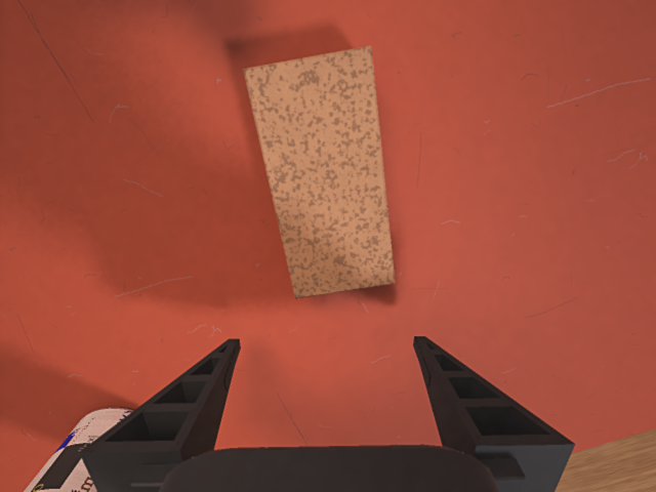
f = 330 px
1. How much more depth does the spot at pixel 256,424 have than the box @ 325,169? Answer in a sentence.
Relative to the camera, the spot at pixel 256,424 is deeper than the box @ 325,169 by 3 inches.
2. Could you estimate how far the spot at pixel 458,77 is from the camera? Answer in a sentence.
The spot at pixel 458,77 appears at a camera distance of 5 inches.
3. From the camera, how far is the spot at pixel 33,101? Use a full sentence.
The camera's distance to the spot at pixel 33,101 comes out to 5 inches.
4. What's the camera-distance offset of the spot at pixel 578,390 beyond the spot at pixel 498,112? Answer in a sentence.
Along the optical axis, the spot at pixel 578,390 is offset behind the spot at pixel 498,112 by 2 inches.
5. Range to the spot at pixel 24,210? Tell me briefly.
The depth of the spot at pixel 24,210 is 6 inches.
